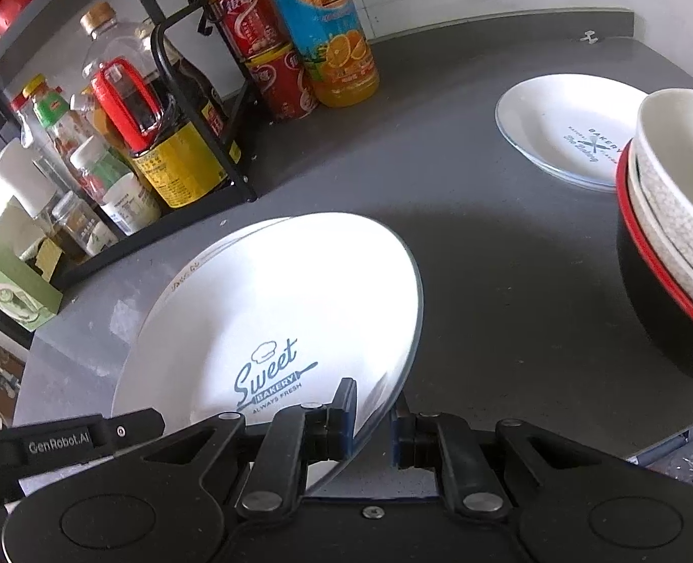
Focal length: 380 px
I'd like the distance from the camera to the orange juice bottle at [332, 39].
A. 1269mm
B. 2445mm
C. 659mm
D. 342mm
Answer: D
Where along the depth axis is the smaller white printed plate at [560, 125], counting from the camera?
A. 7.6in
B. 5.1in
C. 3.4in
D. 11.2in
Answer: D
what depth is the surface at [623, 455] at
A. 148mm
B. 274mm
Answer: A
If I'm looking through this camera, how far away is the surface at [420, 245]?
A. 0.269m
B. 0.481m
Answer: A
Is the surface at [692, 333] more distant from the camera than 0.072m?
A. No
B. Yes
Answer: B
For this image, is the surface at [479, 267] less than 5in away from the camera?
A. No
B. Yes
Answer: A
